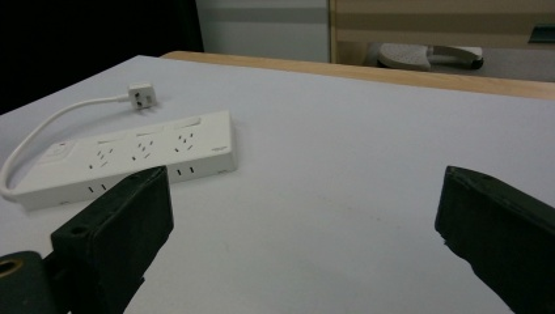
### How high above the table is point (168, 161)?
Measured up from the table, point (168, 161) is at 1 inch.

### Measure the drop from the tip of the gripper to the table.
The tool tip's height over the table is 4 inches.

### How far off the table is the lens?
The camera is 7 inches above the table.

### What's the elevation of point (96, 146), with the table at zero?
Measured up from the table, point (96, 146) is at 1 inch.

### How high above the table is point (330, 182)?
Measured up from the table, point (330, 182) is at 0 inches.

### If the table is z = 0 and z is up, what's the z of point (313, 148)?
Measured up from the table, point (313, 148) is at 0 inches.

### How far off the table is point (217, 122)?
Relative to the table, the height of point (217, 122) is 1 inch.

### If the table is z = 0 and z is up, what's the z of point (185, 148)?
Point (185, 148) is 1 inch above the table.

